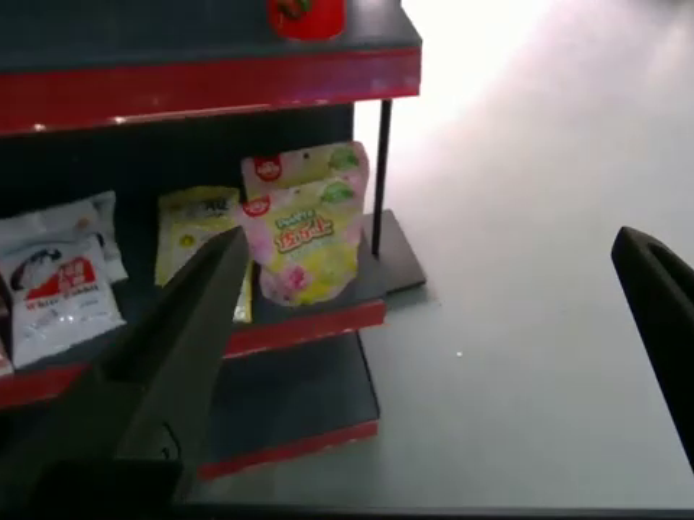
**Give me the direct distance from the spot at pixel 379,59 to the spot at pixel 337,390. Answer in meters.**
0.812 m

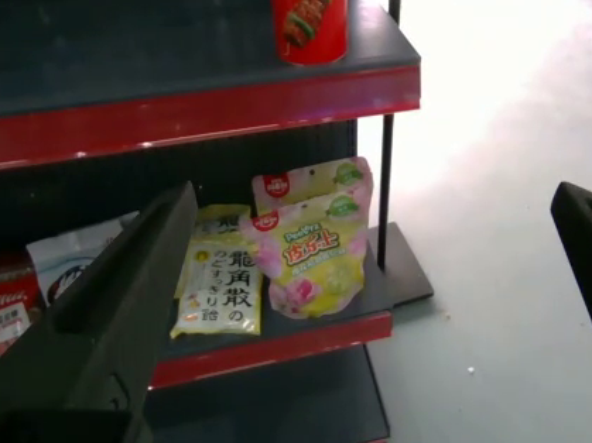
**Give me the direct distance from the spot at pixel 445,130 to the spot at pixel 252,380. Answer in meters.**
1.246 m

